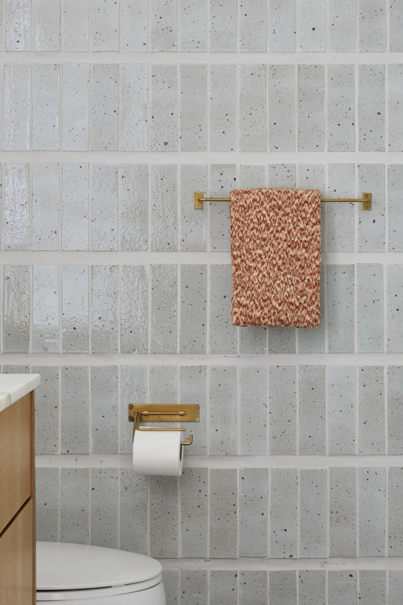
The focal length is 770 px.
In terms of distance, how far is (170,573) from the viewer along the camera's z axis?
197 centimetres

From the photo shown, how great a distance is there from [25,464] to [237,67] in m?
1.15

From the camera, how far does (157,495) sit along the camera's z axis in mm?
1978

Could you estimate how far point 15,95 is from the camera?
1957 mm

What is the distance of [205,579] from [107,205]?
0.99m

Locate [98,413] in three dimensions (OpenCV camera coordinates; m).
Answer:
(-0.26, 0.29, 1.98)

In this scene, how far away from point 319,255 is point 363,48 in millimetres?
554

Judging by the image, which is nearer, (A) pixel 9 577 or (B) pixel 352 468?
(A) pixel 9 577

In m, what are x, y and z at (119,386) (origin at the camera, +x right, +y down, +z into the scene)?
(-0.21, 0.22, 1.98)

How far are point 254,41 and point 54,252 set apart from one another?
2.43ft

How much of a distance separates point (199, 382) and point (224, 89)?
0.75 metres

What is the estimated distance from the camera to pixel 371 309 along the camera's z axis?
199 cm

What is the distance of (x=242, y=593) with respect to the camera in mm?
1976

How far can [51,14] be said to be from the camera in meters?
1.95

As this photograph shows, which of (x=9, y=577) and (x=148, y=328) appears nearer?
(x=9, y=577)

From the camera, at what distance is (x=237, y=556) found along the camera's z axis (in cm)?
198

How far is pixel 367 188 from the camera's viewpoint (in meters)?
1.98

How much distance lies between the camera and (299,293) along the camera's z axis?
6.16 feet

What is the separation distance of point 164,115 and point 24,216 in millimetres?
443

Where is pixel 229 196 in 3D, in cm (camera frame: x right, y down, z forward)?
(7, -27, 194)
